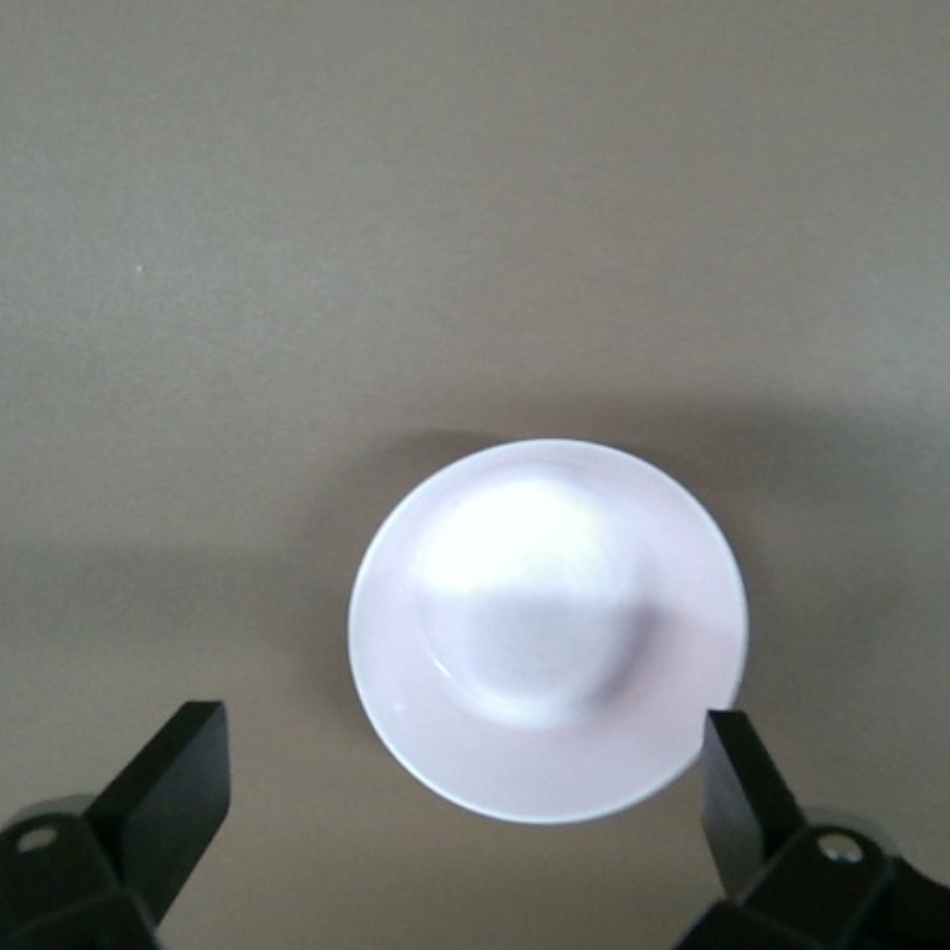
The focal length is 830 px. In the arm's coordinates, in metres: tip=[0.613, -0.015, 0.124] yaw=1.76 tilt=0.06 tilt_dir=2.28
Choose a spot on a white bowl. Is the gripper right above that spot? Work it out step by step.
White bowl: pixel (550, 613)
Spot straight below the gripper: (471, 607)
Error right in the image ≈ 0.027 m
Error up in the image ≈ -0.003 m
Image right, in the arm's axes = (cos(yaw), sin(yaw)) = (cos(1.76), sin(1.76)) = (-0.188, 0.982)
Image up, in the arm's axes = (-sin(yaw), cos(yaw)) = (-0.982, -0.188)
Move = error right × image right + error up × image up = 0.027 × (-0.188, 0.982) + (-0.003) × (-0.982, -0.188) = (-0.002, 0.027) m
New position = tip + move = (0.613, -0.015) + (-0.002, 0.027) = (0.611, 0.012) m
Length of the move = √((-0.002)² + 0.027²) = 0.027 m
Lined up (within 0.02 m)? 0.027 ≥ 0.02, so no
